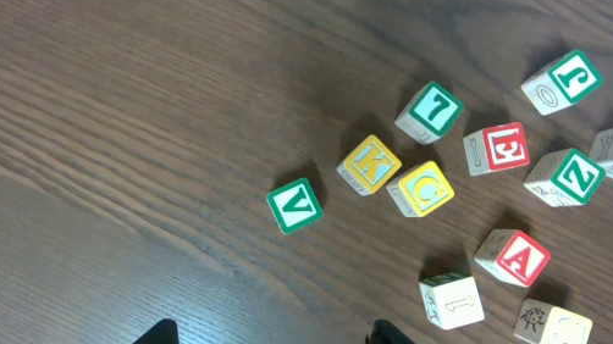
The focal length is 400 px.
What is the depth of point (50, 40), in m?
0.31
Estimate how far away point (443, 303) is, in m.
0.27
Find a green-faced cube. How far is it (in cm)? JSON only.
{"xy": [564, 178], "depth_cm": 27.1}
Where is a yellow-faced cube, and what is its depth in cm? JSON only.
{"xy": [369, 166], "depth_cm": 27.1}
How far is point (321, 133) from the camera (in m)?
0.30
